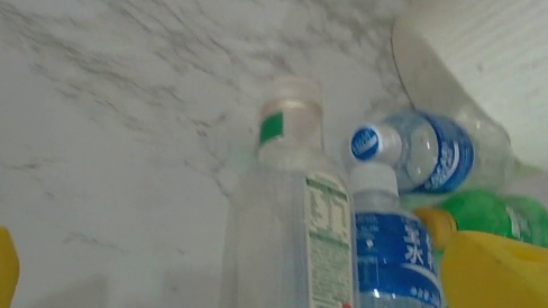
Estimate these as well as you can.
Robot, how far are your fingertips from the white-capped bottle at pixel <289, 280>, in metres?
I'd put it at 0.110 metres.
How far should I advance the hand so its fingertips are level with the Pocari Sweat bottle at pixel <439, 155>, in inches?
7.4 inches in the pointing direction.
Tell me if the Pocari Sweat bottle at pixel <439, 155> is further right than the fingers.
Yep
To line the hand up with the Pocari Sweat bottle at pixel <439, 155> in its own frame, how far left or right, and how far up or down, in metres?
It's 0.147 metres to the right and 0.104 metres down.
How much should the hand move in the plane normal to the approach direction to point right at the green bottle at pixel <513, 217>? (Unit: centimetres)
To center the green bottle at pixel <513, 217> on the tool axis, the gripper moves 21.0 centimetres to the right and 15.2 centimetres down.
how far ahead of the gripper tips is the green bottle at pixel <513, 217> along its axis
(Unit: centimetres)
Approximately 17.9 centimetres.
